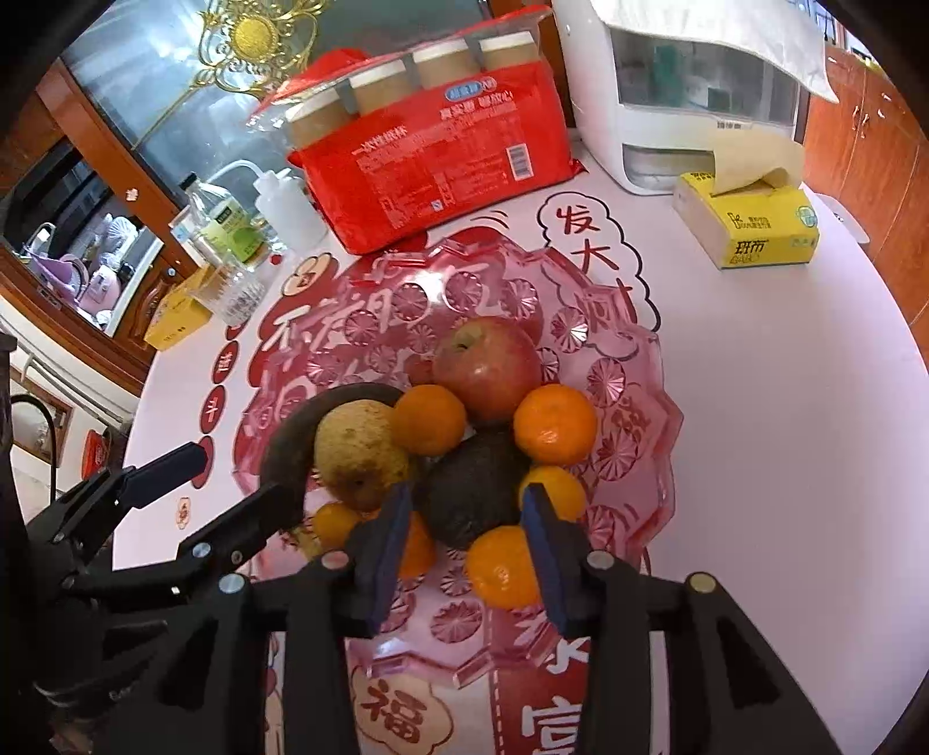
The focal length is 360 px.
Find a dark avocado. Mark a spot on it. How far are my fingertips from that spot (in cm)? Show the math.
Where the fingertips would meet: pixel (468, 497), depth ≈ 12.9 cm
Dark avocado: pixel (474, 494), depth ≈ 17.5 cm
Forward = object depth - fingertip depth = 17.5 - 12.9 = 4.6 cm
Right of the fingertips ≈ 0.3 cm
Down from the fingertips ≈ 1.1 cm
Straight-line distance = sqrt(forward^2 + right^2 + down^2) = sqrt(4.6^2 + 0.3^2 + 1.1^2) = 4.7 cm
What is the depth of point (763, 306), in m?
0.220
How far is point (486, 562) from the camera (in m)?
0.146
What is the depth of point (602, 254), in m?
0.287
